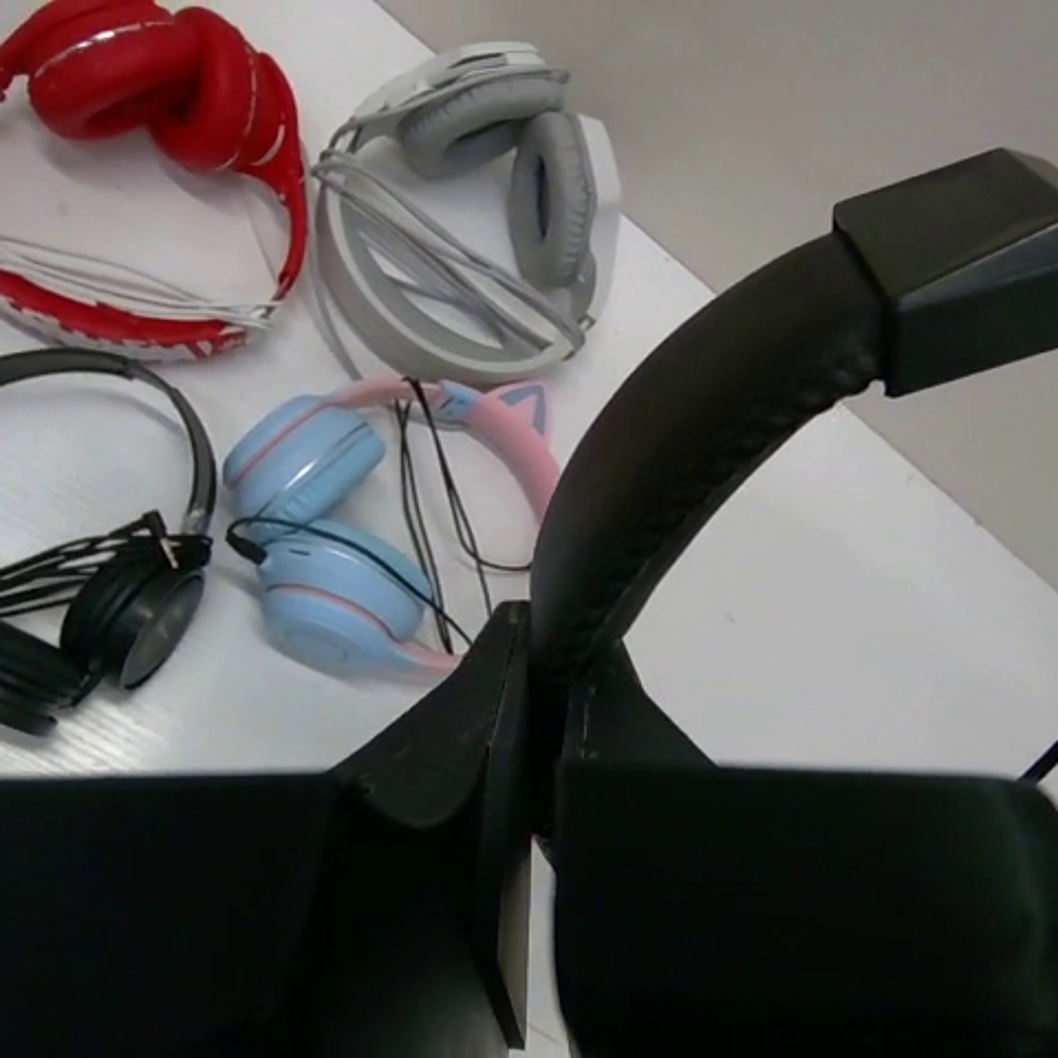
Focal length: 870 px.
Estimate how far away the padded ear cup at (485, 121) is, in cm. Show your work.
Actual size ≈ 10.9 cm
Endpoints: (405, 155), (562, 90)
Apparent size = √((562 - 405)² + (155 - 90)²) = 170 px
Depth = focal length · actual size / apparent size = 870 · 10.9 / 170 = 55.8 cm
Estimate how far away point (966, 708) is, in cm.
73.8
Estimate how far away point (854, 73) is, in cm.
52.9
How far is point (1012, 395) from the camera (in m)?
0.680
